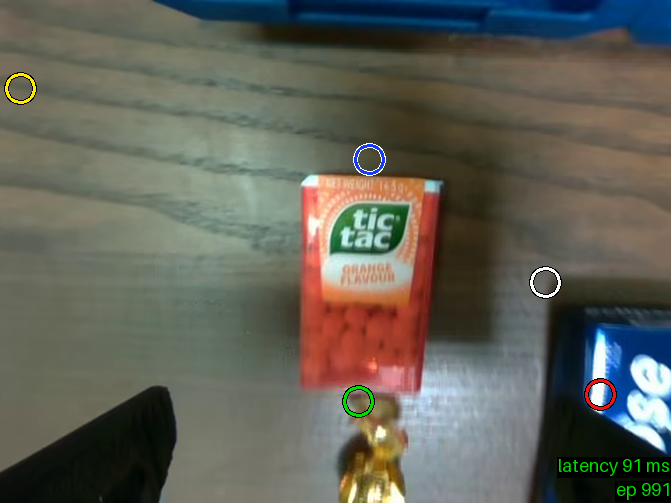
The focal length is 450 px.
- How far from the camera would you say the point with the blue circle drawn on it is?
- Along the camera's viewing axis, the point with the blue circle drawn on it is 13.8 cm out.
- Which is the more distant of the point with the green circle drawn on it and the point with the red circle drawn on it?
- Out of the point with the green circle drawn on it and the point with the red circle drawn on it, the one further from the camera is the point with the green circle drawn on it.
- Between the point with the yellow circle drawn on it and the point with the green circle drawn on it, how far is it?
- Between the point with the green circle drawn on it and the point with the yellow circle drawn on it, the distance is 14.3 cm.
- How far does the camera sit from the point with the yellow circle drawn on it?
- Along the camera's viewing axis, the point with the yellow circle drawn on it is 13.9 cm out.
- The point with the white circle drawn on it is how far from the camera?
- The point with the white circle drawn on it appears at a camera distance of 14.1 cm.
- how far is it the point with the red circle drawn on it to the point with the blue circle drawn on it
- The distance of the point with the red circle drawn on it from the point with the blue circle drawn on it is about 9.4 cm.
